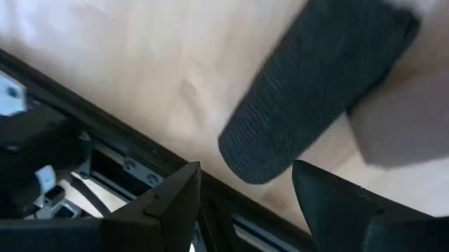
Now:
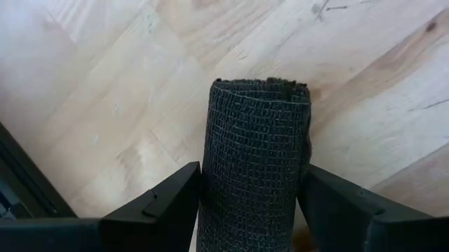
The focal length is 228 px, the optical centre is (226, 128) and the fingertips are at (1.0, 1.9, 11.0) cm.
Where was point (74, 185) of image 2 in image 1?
[158, 128]
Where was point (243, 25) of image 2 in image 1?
out of view
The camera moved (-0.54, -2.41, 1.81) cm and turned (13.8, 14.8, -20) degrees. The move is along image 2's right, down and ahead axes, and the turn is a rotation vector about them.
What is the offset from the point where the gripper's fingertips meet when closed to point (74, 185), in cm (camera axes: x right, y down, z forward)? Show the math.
Match in image 1: (158, 128)
Lens distortion: small
Without the rotation = (158, 128) rotated by (-13.8, -14.8, 20) degrees = (81, 148)
Shift in y = 148 - 185 = -37 px
Pixels from centre = 148 - 128 = 20 px
Depth = (focal length · move down - pixels from centre · move ahead) / shift = (228 · (-2.41) - 20 · 1.81) / (-37) = (-549.48 - 36.2) / (-37) = -585.68 / (-37) = 15.8 cm
Right of the camera ≈ -10.7 cm
Down from the camera ≈ 4.0 cm
Offset = (right, down, depth) - fingertips = (-10.7, 4.0, 15.8) - (1.0, 1.9, 11.0) = (-11.7, 2.1, 4.8) cm
Is that point where the fingertips would close? no
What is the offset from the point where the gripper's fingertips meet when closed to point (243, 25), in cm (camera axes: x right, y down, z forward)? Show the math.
Match in image 1: out of view, so can't triangulate
Depth by eye ≈ 11.0 cm
Right of the camera = (x - centre x) · depth / focal length = (243 - 226) · 11.0 / 228 = 0.8 cm
Down from the camera = (y - centre y) · depth / focal length = (25 - 128) · 11.0 / 228 = -5.0 cm
Offset = (right, down, depth) - fingertips = (0.8, -5.0, 11.0) - (1.0, 1.9, 11.0) = (-0.2, -6.9, 0.0) cm
Is that point where the fingertips would close? no
